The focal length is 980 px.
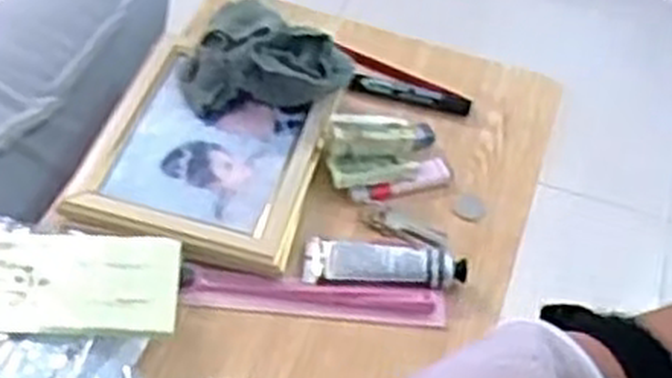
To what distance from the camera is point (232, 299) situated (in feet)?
2.144

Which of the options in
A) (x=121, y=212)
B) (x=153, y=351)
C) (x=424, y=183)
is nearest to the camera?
(x=153, y=351)

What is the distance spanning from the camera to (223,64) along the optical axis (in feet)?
2.420

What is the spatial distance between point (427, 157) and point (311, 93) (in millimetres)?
101

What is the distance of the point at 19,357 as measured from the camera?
0.556 m

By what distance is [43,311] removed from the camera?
0.576 meters

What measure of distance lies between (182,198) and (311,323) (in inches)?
5.03

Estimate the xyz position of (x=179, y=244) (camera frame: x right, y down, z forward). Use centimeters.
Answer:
(-10.2, 3.6, 63.1)

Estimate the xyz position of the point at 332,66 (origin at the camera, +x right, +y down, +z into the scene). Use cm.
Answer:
(-0.2, -9.2, 73.5)

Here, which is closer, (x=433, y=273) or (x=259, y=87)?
(x=433, y=273)

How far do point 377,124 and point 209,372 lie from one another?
0.783 ft

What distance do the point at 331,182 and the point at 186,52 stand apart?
0.563 feet

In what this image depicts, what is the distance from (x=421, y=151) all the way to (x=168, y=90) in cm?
20.2

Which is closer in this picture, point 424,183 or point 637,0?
point 424,183

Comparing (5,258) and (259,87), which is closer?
(5,258)

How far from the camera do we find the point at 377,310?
661 millimetres

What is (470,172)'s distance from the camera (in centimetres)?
76.1

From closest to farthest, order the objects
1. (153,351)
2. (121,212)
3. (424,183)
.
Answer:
(153,351) → (121,212) → (424,183)

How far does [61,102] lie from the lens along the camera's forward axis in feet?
2.522

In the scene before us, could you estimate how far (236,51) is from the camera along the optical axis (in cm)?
73.2

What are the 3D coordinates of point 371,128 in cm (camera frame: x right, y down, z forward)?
(2.6, -4.5, 73.7)

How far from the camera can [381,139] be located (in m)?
0.738

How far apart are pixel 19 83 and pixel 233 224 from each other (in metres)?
0.238
